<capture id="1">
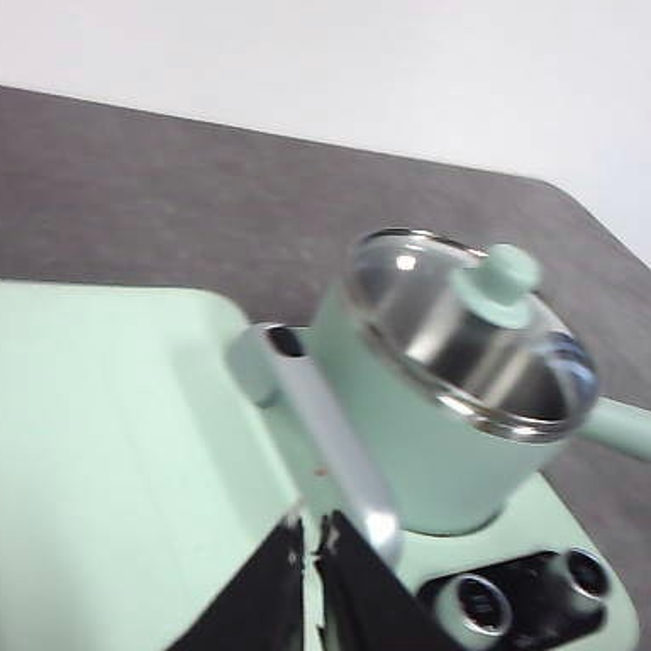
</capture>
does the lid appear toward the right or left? Right
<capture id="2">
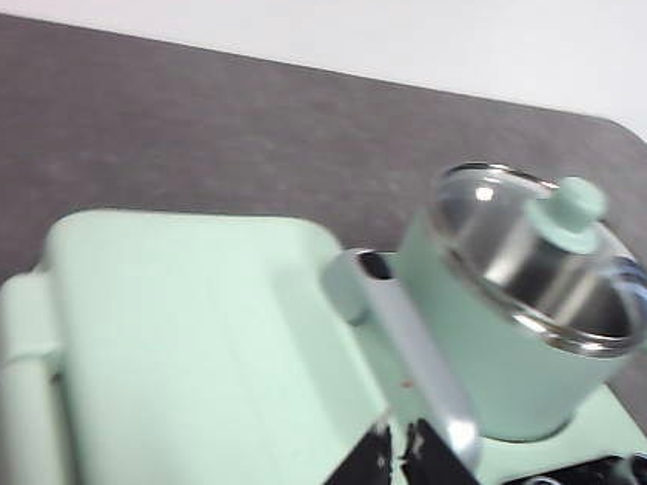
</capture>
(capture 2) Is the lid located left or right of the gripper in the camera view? Right
